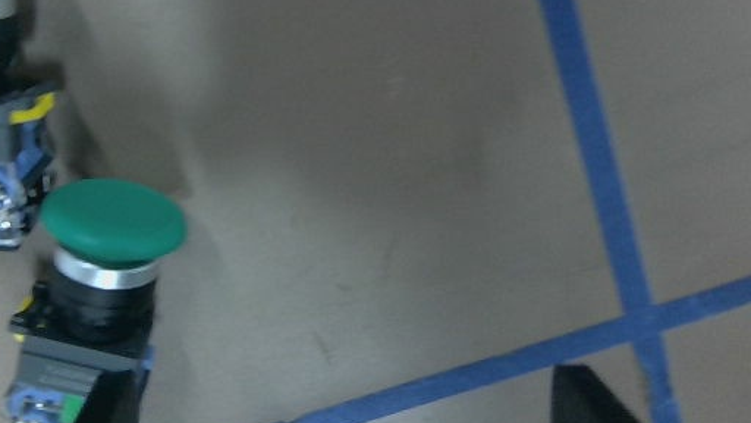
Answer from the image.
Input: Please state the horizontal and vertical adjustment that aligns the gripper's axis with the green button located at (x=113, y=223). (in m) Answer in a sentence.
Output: Go 0.058 m left and 0.033 m up.
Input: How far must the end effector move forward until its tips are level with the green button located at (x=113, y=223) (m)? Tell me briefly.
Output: Something like 0.021 m.
